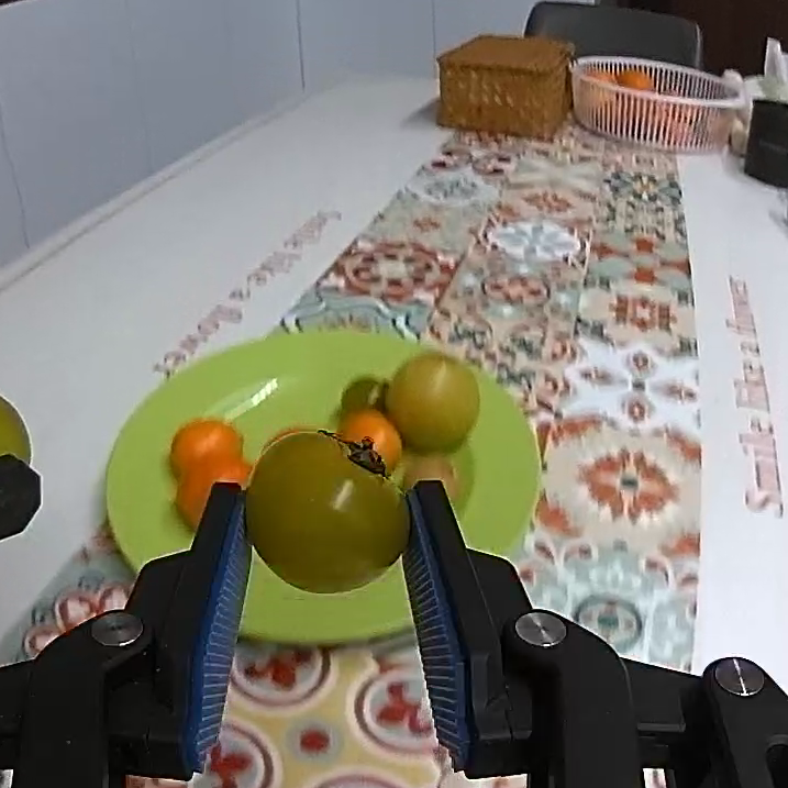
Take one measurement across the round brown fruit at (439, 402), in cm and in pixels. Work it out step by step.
Physical size ≈ 4.7 cm
Opposite edges: (386, 402), (479, 402)
Size in the image = 479 − 386 = 93 px
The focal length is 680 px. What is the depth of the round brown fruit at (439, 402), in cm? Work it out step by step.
Depth = focal length × physical size / size in the image = 680 × 4.7 / 93 = 34.4 cm
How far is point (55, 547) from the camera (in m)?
0.312
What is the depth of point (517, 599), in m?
0.090
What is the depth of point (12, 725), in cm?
6.4
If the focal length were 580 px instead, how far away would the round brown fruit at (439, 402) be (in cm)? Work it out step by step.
Depth = focal length × physical size / size in the image = 580 × 4.7 / 93 = 29.3 cm
